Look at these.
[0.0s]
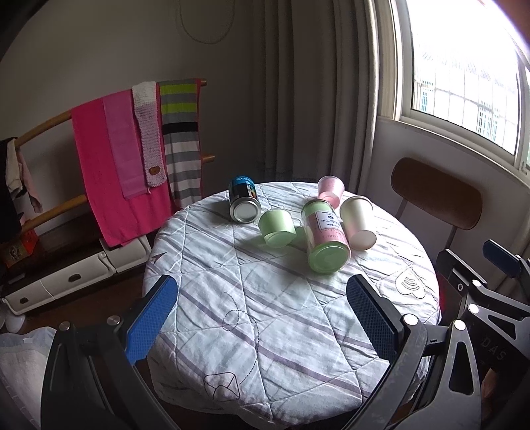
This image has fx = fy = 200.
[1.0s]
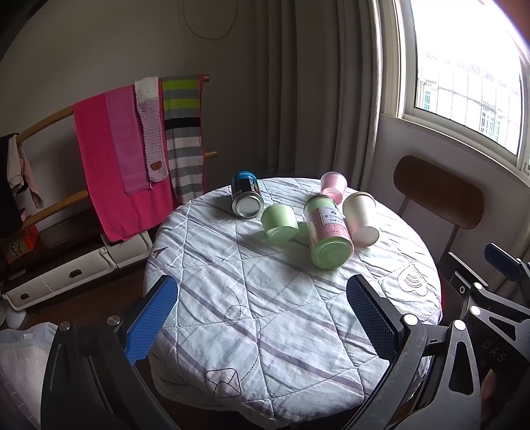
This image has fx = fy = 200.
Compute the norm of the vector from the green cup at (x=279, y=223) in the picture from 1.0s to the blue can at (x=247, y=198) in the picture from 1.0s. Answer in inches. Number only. 3.8
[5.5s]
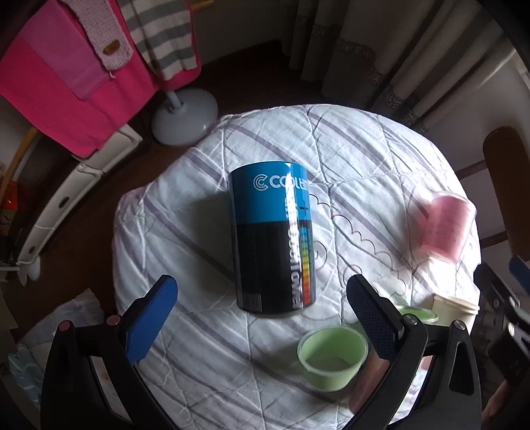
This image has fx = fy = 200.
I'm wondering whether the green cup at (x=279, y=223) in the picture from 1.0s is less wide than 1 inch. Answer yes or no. No
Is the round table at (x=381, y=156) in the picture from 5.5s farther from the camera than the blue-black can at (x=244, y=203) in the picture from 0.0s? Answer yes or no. No
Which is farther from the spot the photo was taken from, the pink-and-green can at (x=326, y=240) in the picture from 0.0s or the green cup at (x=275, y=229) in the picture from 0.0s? green cup
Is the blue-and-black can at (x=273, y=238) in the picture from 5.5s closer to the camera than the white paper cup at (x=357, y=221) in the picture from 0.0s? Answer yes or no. Yes
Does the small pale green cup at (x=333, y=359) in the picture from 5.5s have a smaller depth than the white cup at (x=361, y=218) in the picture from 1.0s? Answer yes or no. Yes
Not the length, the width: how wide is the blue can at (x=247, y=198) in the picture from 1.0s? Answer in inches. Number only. 2.3
